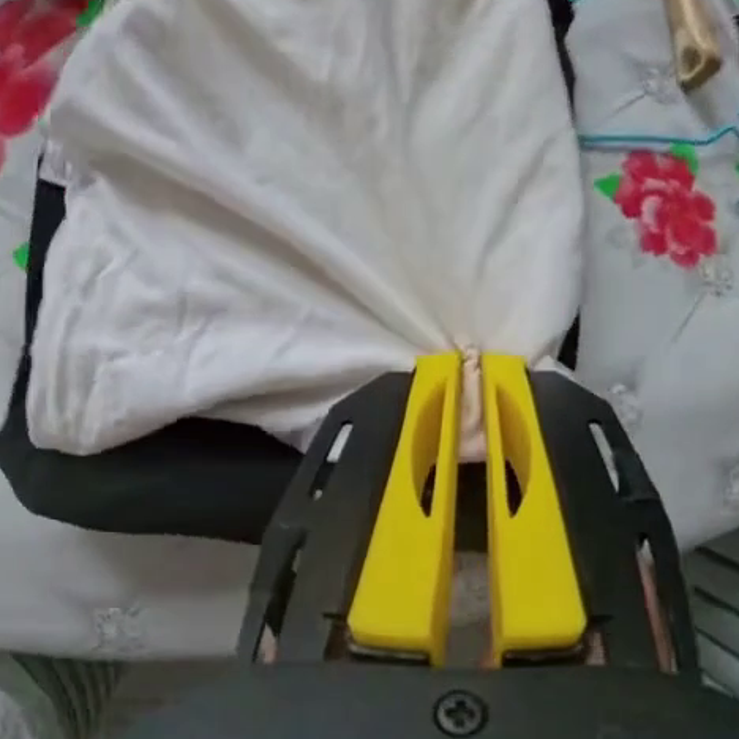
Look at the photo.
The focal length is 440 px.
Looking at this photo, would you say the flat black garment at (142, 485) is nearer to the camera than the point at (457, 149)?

yes

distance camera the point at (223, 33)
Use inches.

about 7.2 inches

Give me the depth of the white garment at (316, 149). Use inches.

about 8.0 inches

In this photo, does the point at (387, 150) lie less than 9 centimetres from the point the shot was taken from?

no

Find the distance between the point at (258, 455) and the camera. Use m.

about 0.200 metres

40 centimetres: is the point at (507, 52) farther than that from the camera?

no

